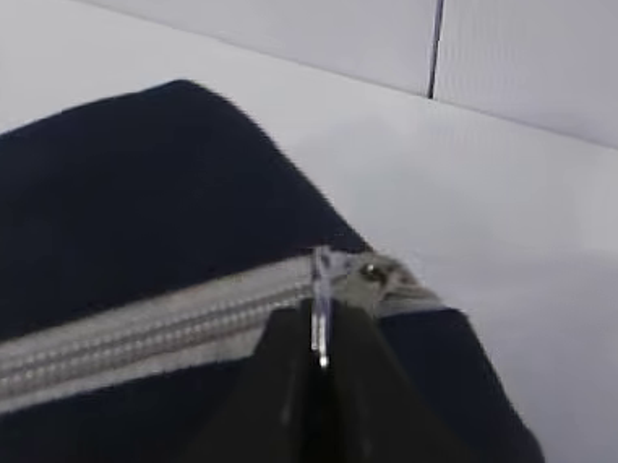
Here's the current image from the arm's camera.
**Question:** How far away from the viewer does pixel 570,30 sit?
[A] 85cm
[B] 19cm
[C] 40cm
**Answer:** [C] 40cm

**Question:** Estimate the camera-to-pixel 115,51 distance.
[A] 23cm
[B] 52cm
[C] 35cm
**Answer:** [B] 52cm

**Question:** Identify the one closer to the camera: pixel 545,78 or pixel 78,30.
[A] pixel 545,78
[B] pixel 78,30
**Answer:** [A] pixel 545,78

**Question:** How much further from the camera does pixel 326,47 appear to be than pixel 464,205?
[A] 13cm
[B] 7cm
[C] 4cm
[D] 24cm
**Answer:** [B] 7cm

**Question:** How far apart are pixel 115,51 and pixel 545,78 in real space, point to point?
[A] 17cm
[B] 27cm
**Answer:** [B] 27cm

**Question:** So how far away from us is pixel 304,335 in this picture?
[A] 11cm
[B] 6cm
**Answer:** [A] 11cm

